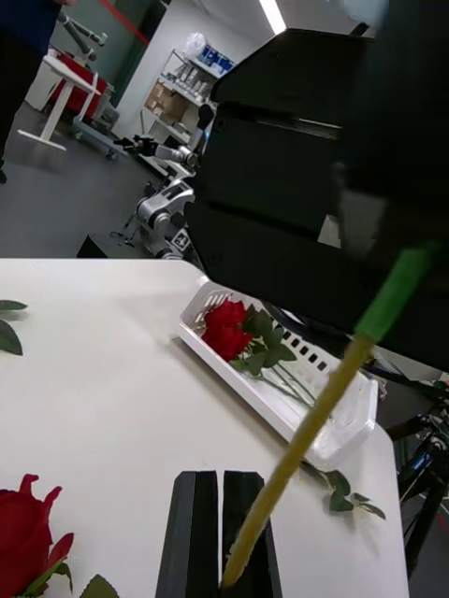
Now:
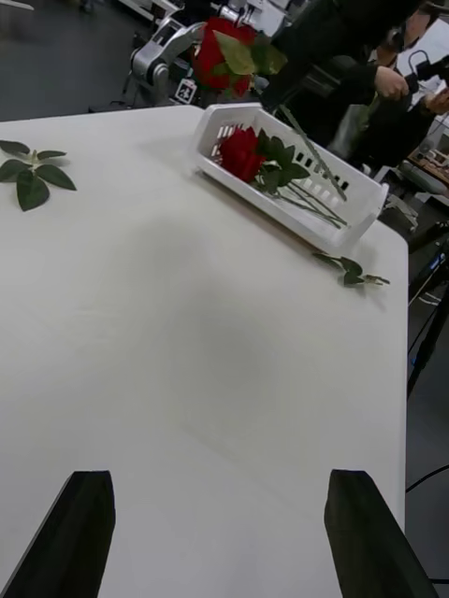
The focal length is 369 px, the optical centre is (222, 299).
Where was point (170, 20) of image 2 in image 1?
[181, 182]
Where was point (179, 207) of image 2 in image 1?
[145, 387]
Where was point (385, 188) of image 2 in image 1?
[375, 387]
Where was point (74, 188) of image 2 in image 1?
[21, 353]
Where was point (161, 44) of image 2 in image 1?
[168, 198]
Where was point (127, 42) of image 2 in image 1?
[140, 187]
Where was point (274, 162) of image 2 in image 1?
[260, 339]
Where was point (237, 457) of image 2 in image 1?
out of view
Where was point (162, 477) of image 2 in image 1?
out of view
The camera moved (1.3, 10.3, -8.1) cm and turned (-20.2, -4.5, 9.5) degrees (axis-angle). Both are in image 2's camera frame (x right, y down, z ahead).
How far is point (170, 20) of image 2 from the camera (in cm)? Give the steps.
In image 1: (181, 182)
Lens distortion: too large to triangulate
Estimated depth ≈ 191.9 cm
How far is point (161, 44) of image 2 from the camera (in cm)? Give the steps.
In image 1: (168, 198)
Lens distortion: too large to triangulate
Estimated depth ≈ 190.9 cm
